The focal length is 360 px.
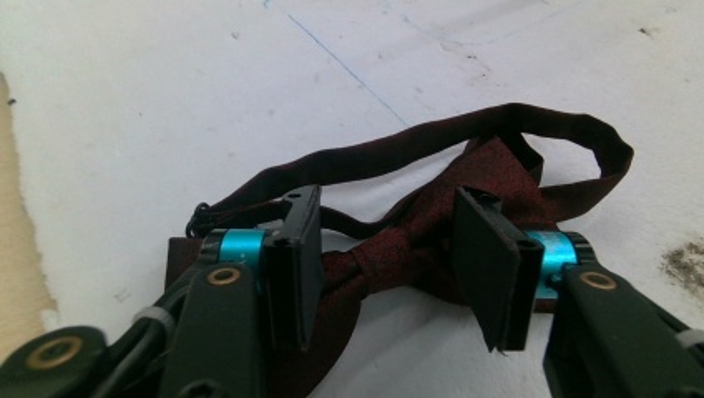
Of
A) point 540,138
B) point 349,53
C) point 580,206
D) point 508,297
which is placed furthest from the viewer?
point 349,53

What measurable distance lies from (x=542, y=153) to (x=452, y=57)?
0.071m

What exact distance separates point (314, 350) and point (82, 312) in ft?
0.244

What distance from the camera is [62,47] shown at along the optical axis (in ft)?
0.569

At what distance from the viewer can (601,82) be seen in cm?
18.5

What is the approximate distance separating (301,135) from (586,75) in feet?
0.502

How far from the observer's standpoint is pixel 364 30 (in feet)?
0.642

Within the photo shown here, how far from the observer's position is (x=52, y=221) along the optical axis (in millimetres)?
123

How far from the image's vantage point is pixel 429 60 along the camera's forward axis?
18.5 centimetres

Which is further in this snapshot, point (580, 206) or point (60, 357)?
point (580, 206)

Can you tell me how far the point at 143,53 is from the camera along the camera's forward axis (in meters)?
0.175

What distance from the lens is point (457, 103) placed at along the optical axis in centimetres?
16.8

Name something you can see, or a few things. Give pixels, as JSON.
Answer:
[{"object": "dark red bow tie", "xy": [415, 237]}]

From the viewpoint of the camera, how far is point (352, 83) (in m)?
0.171

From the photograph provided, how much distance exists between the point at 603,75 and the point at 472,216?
162 millimetres

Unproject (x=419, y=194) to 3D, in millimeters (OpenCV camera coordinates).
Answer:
(20, -1, 110)

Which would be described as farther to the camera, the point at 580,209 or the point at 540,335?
the point at 580,209

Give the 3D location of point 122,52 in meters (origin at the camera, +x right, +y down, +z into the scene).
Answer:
(-0.112, -0.072, 0.174)
